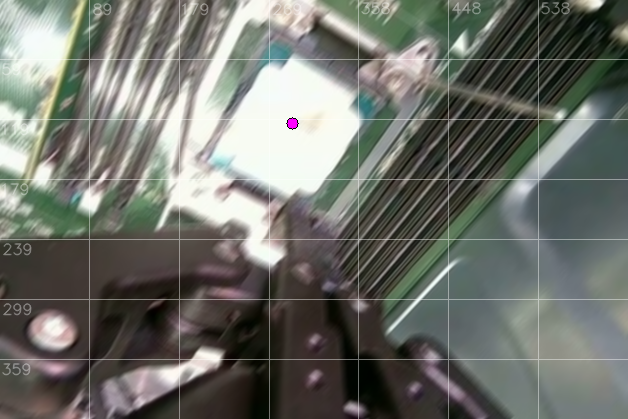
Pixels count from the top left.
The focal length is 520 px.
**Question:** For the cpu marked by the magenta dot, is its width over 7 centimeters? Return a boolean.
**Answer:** false

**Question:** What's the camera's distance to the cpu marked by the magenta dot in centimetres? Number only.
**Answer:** 19.2

